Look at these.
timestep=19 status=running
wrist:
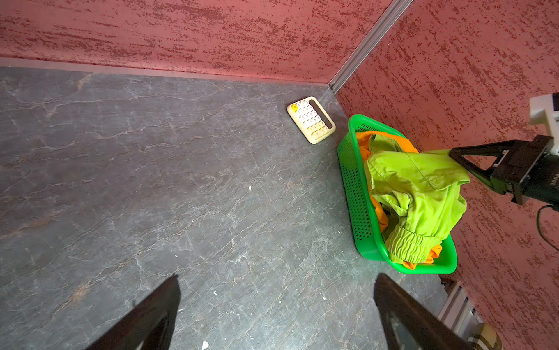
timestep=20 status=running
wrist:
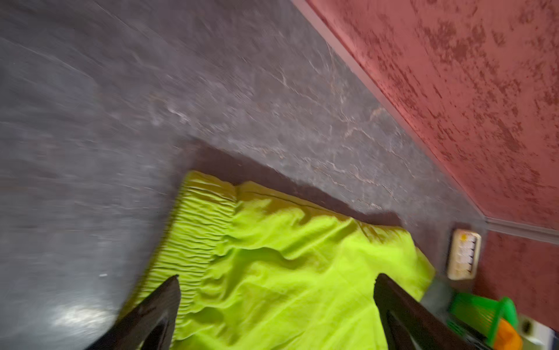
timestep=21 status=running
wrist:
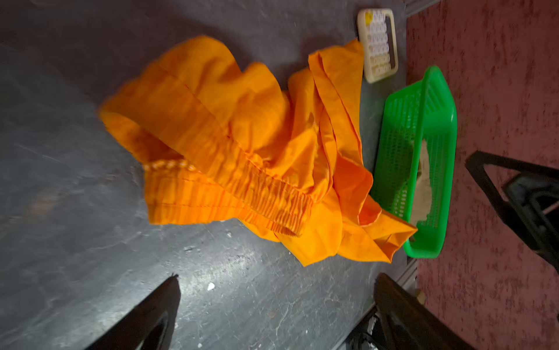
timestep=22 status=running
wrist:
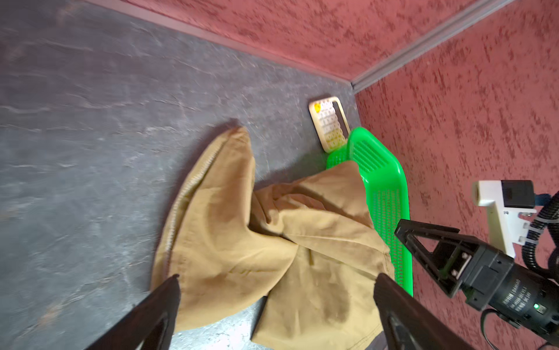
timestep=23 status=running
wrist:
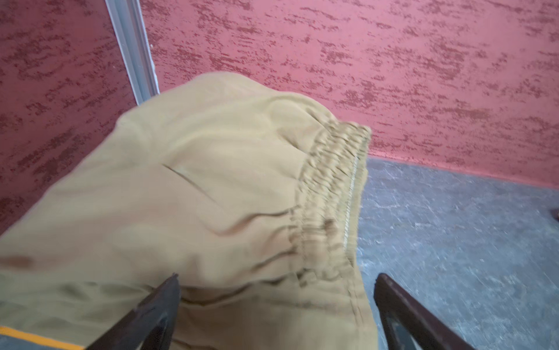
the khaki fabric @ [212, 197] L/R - left
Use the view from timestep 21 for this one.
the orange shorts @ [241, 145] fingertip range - 12 cm
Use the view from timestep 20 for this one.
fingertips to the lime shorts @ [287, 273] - 17 cm
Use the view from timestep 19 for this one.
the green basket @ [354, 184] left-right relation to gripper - right
